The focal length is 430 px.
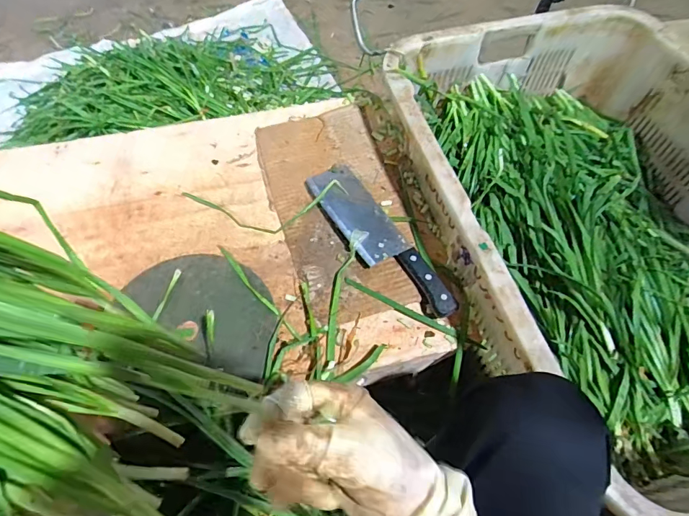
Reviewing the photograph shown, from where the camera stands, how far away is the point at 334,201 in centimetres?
59.5

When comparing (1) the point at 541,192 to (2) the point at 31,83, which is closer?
(1) the point at 541,192

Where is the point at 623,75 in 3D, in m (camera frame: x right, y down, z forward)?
(0.468, -0.307, 0.728)

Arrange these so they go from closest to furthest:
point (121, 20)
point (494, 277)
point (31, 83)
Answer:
point (494, 277) → point (31, 83) → point (121, 20)

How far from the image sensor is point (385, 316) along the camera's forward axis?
536mm

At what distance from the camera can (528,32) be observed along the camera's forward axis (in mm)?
687

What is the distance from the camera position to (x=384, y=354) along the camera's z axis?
1.688ft

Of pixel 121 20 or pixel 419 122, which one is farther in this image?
pixel 121 20

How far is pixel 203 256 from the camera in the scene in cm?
56.9

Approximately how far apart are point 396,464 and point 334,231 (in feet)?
1.211

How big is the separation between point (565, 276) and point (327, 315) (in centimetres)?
31.3

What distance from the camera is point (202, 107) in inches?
33.36

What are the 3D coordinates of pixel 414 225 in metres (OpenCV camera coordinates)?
(0.095, -0.044, 0.593)

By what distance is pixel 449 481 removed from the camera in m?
0.273

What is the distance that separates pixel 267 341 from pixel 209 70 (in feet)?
2.246

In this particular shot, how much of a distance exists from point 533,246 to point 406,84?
0.924 feet

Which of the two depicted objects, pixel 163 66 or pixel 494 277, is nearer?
pixel 494 277

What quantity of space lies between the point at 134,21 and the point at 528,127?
108.7 centimetres

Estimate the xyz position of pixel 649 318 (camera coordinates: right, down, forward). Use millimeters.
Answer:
(410, 82, 583)

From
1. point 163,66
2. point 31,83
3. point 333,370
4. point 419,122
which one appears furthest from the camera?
point 31,83

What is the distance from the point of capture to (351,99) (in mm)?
712

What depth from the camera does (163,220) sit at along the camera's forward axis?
1.970 feet

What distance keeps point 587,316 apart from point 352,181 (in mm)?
352
